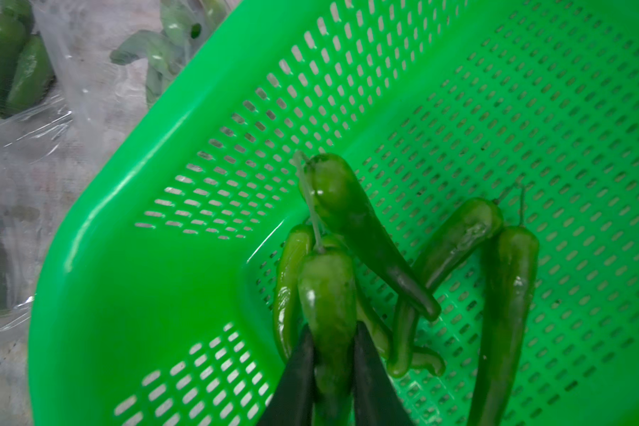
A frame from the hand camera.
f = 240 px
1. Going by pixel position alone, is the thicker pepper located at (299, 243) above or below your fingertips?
Above
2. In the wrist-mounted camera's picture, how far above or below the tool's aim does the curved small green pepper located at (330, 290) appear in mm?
32mm up
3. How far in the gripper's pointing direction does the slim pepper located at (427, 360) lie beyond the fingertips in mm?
Approx. 23mm
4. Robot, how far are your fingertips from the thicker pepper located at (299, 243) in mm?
Approx. 64mm
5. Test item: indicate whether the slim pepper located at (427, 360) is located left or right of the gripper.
Right
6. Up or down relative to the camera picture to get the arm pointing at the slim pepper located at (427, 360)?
Down
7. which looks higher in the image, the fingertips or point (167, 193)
Point (167, 193)
